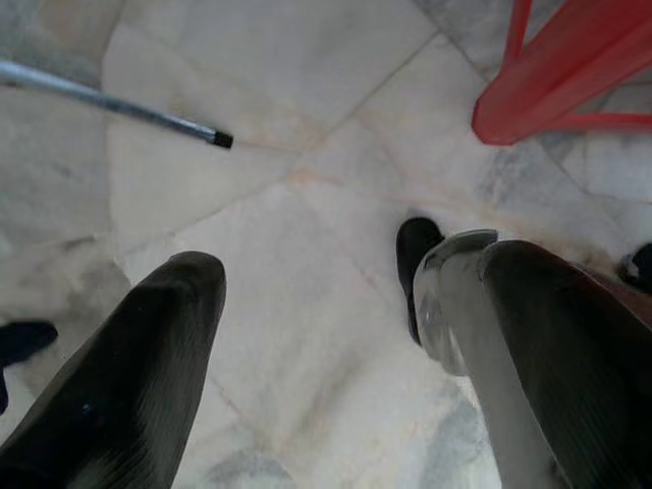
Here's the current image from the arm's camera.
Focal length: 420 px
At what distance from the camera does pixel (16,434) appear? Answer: About 5.5 cm
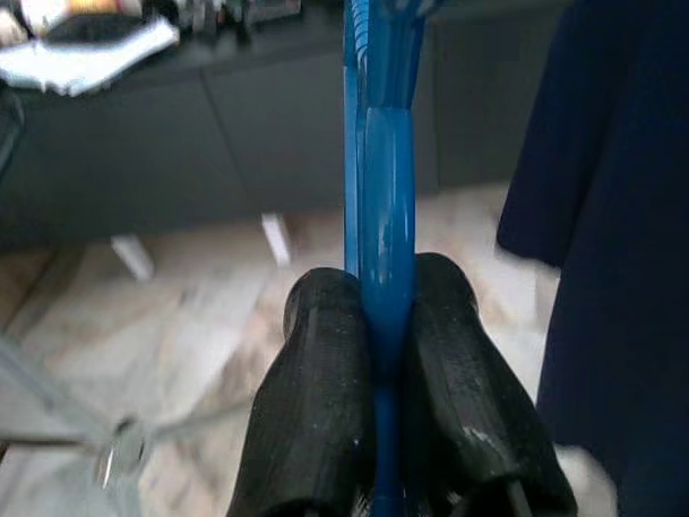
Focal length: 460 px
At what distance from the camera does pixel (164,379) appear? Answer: About 101.9 cm
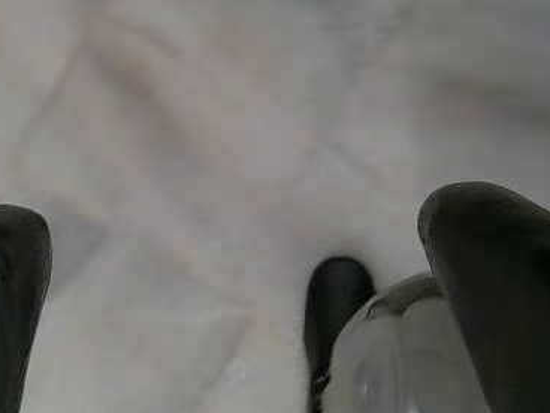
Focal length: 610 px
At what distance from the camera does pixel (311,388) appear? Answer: About 61.9 cm
